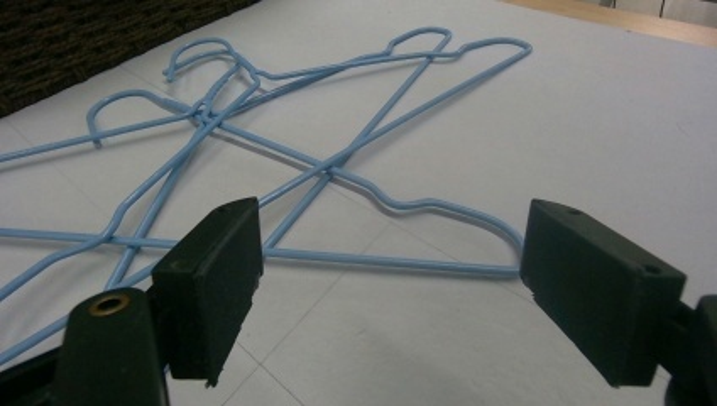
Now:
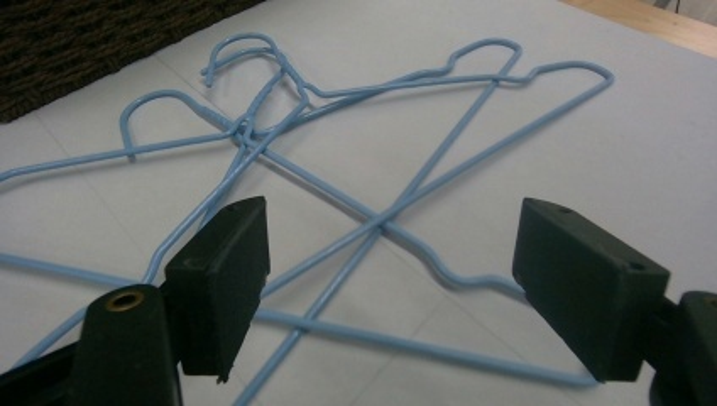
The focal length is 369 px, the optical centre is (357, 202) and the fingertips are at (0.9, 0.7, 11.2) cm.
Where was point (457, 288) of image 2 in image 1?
[399, 214]
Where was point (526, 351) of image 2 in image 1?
[463, 256]
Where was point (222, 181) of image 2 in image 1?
[180, 151]
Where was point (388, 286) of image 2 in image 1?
[336, 219]
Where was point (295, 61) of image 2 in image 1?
[249, 58]
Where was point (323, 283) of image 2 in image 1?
[277, 221]
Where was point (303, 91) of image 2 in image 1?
[255, 77]
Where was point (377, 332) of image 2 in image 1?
[328, 254]
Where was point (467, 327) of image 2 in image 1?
[409, 243]
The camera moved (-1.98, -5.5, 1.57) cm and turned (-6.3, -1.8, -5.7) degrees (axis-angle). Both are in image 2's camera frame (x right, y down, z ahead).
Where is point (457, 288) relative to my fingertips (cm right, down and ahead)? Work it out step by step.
In image 1: (399, 214)
Lens distortion: small
Corrected for the turn = (399, 214) rotated by (6.3, 1.8, 5.7) degrees = (411, 178)
Shift in y = 178 - 288 = -110 px
Pixels from centre = 178 - 202 = -24 px
Depth = (focal length * move down - pixels from centre * move ahead) / shift = (369 * (-5.5) - (-24) * 1.57) / (-110) = (-2029.5 - (-37.68)) / (-110) = -1991.82 / (-110) = 18.1 cm
Right of the camera = (x - centre x) * depth / focal length = (457 - 357) * 18.1 / 369 = 4.9 cm
Down from the camera = (y - centre y) * depth / focal length = (288 - 202) * 18.1 / 369 = 4.2 cm
From the fingertips = (right, down, depth) - fingertips = (4.9, 4.2, 18.1) - (0.9, 0.7, 11.2) = (4.0, 3.5, 6.9) cm
Would closing now pinch that exact spot? no
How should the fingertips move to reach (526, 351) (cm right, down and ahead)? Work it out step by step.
In image 1: (463, 256)
Lens distortion: small
Corrected for the turn = (463, 256) rotated by (6.3, 1.8, 5.7) degrees = (470, 226)
Shift in y = 226 - 351 = -125 px
Pixels from centre = 226 - 202 = 24 px
Depth = (focal length * move down - pixels from centre * move ahead) / shift = (369 * (-5.5) - 24 * 1.57) / (-125) = (-2029.5 - 37.68) / (-125) = -2067.18 / (-125) = 16.5 cm
Right of the camera = (x - centre x) * depth / focal length = (526 - 357) * 16.5 / 369 = 7.6 cm
Down from the camera = (y - centre y) * depth / focal length = (351 - 202) * 16.5 / 369 = 6.7 cm
From the fingertips = (right, down, depth) - fingertips = (7.6, 6.7, 16.5) - (0.9, 0.7, 11.2) = (6.7, 6.0, 5.3) cm
Would closing now pinch that exact spot? no
